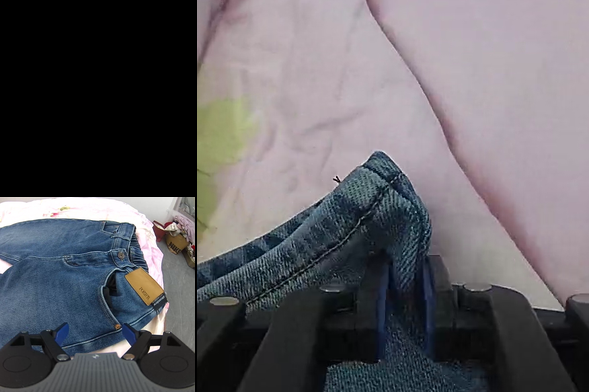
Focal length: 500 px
Given 11 centimetres, is the spot at pixel (x=217, y=120) nearer the camera than that? (yes/no)
no
What's the z-distance of the spot at pixel (x=587, y=337) from the camera (centimetres)? Answer in a sentence.
In camera coordinates, the spot at pixel (x=587, y=337) has a depth of 8.5 centimetres.
Depth to the spot at pixel (x=587, y=233), please. Report lengths in centimetres. Answer in a sentence.
The camera is separated from the spot at pixel (x=587, y=233) by 18.3 centimetres.
Am I right that the spot at pixel (x=527, y=320) is closer to the camera than the spot at pixel (x=570, y=5), or not? (yes/no)
yes
Let me check the distance from the spot at pixel (x=217, y=120) to the spot at pixel (x=489, y=155). Report lengths in centimetres. Answer in a sentence.
As the crow flies, the spot at pixel (x=217, y=120) to the spot at pixel (x=489, y=155) is 14.3 centimetres.
